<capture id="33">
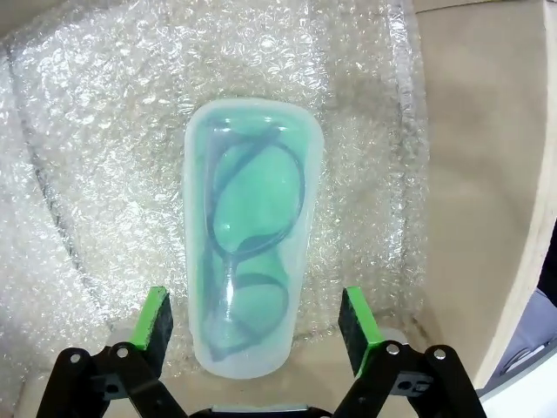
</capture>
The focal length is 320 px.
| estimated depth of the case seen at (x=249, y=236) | 14.6 cm |
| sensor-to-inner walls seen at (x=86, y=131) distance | 13.4 cm |
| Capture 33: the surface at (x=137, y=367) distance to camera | 8.4 cm |
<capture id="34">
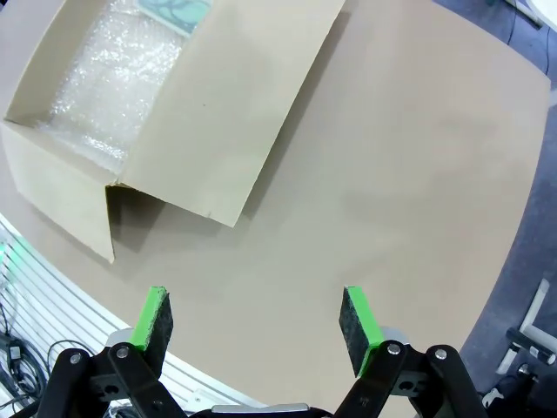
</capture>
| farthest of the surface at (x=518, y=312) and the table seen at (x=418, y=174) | the surface at (x=518, y=312) |
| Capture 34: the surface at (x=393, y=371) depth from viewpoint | 8.5 cm |
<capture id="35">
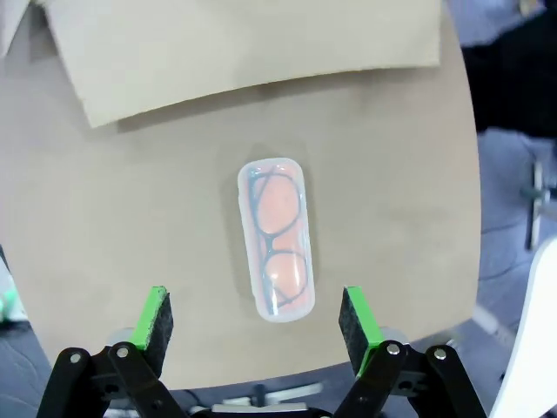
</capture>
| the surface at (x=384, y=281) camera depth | 34.0 cm |
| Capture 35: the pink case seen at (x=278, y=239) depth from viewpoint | 30.9 cm |
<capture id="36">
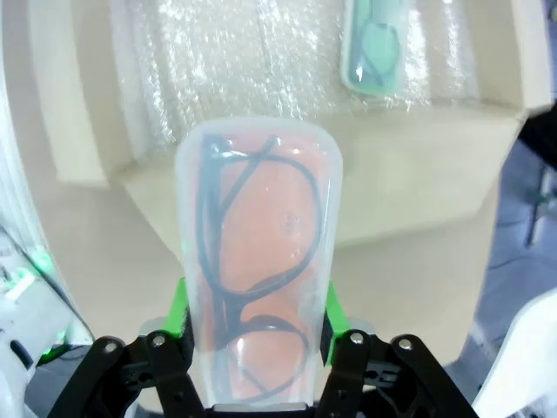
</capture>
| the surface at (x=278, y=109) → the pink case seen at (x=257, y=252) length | 20.5 cm |
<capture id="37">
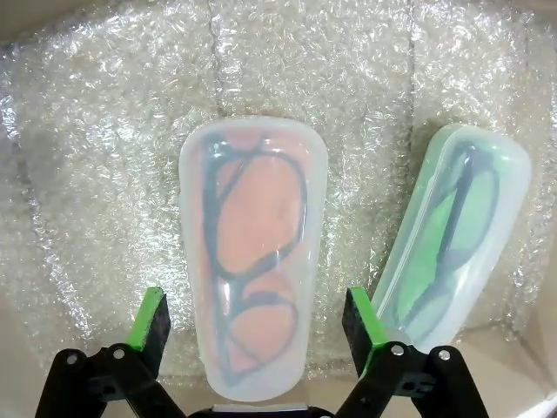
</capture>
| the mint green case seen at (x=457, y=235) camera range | 13.8 cm |
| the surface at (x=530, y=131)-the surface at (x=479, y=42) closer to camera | the surface at (x=479, y=42) |
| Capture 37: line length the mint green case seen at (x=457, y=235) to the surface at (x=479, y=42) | 10.0 cm |
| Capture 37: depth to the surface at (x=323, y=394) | 19.0 cm |
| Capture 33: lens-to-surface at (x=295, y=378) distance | 19.0 cm |
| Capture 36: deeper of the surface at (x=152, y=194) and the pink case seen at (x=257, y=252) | the surface at (x=152, y=194) |
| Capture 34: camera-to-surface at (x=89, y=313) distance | 54.7 cm |
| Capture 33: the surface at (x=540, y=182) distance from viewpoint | 8.9 cm |
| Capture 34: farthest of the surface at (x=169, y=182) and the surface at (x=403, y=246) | the surface at (x=403, y=246) |
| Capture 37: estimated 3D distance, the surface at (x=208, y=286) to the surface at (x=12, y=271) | 11.3 cm |
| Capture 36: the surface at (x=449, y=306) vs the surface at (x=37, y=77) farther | the surface at (x=449, y=306) |
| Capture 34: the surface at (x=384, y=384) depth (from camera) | 8.0 cm |
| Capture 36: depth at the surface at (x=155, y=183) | 21.8 cm |
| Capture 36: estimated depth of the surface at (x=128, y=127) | 23.8 cm |
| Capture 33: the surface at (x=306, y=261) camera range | 18.5 cm |
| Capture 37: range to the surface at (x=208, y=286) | 15.1 cm |
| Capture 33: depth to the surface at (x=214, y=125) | 12.7 cm |
